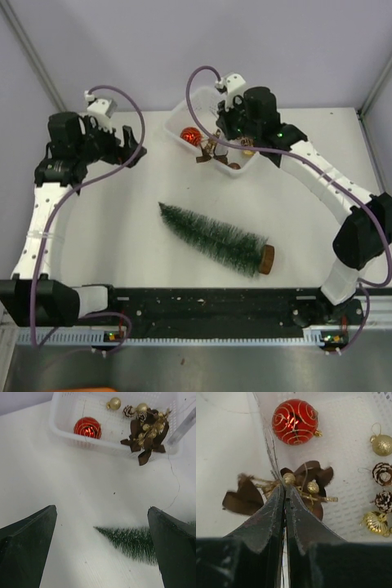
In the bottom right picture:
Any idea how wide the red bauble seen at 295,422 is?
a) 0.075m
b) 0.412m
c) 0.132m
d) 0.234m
a

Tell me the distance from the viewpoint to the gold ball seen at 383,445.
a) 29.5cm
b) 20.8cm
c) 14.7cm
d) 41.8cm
d

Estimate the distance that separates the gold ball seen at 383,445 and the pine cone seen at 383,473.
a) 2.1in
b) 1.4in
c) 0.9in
a

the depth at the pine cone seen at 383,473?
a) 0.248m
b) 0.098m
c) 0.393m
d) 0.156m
c

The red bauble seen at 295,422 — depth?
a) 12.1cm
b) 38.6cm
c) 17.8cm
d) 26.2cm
b

